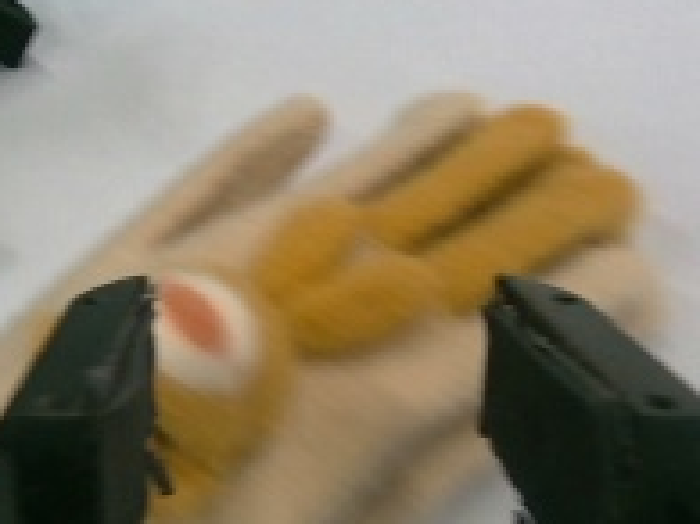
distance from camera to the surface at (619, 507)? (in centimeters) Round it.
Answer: ~7cm
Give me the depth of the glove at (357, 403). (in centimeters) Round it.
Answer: ~14cm
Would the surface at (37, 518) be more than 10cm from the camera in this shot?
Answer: No
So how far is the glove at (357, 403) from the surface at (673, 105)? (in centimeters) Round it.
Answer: ~15cm
